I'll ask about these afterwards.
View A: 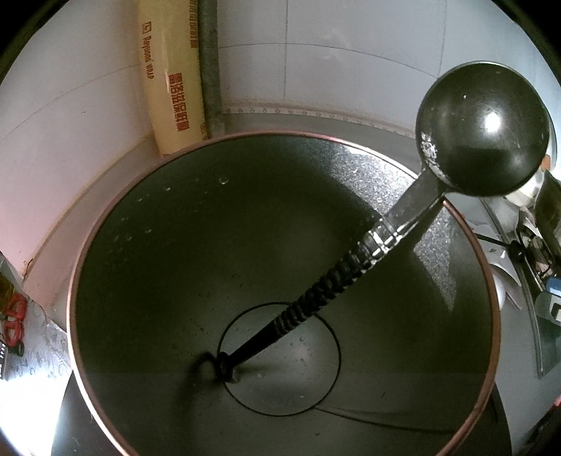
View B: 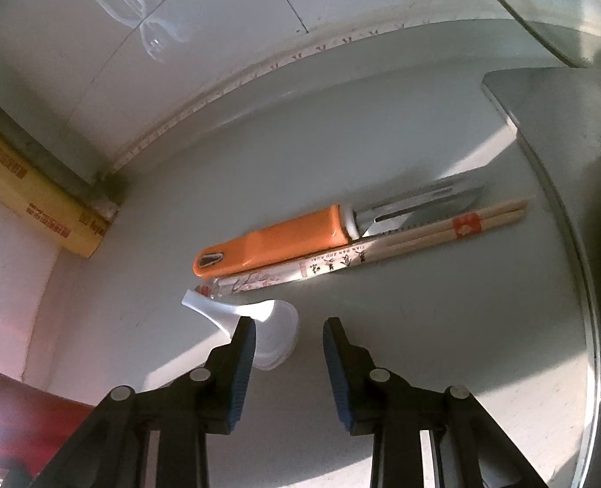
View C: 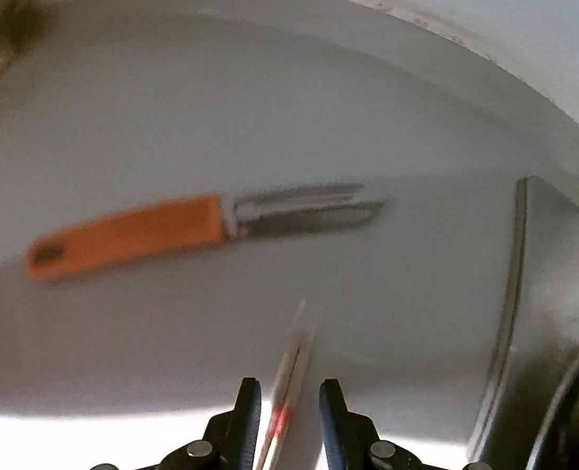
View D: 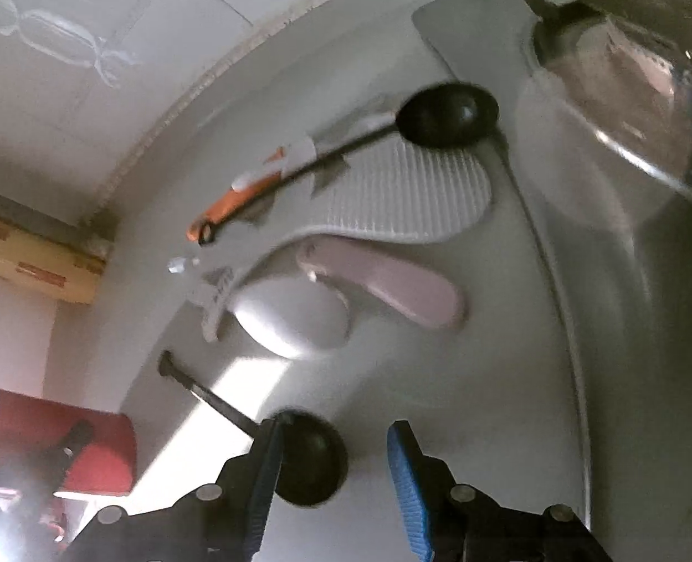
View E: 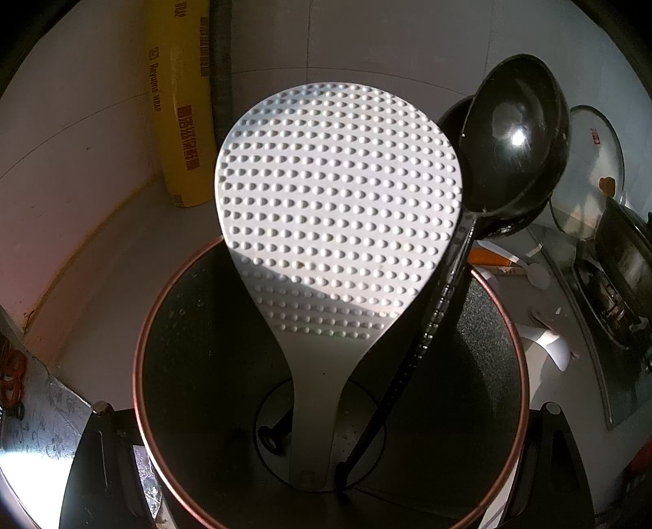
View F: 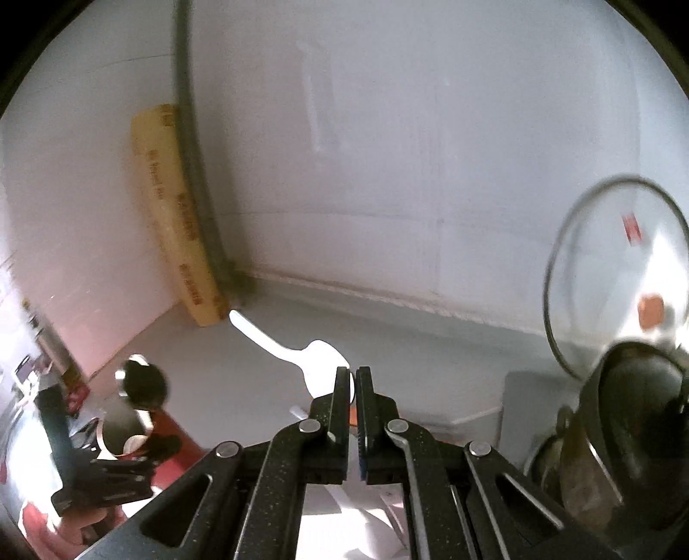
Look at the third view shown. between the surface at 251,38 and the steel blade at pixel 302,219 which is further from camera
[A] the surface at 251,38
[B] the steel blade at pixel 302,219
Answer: A
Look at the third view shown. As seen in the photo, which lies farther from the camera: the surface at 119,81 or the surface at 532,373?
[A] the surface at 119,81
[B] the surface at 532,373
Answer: A
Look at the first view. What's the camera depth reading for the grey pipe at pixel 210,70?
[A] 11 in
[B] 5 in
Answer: A
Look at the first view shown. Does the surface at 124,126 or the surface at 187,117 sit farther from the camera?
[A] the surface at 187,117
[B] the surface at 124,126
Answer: A
